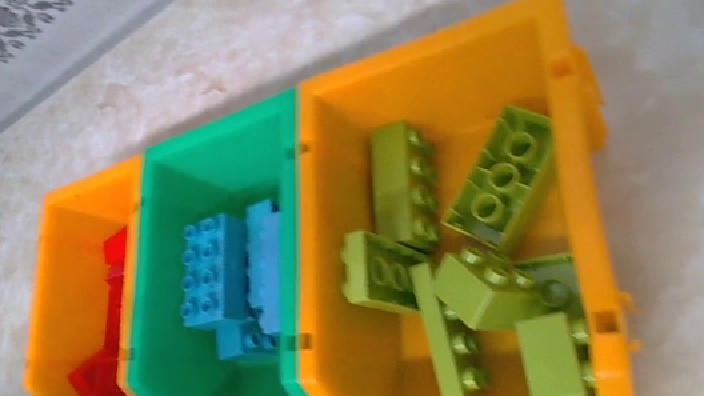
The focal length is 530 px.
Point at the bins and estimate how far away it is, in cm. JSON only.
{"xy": [334, 148], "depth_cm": 24.9}
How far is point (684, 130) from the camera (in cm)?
22.4
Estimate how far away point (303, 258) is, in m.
0.23
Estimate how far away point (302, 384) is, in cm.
21.9
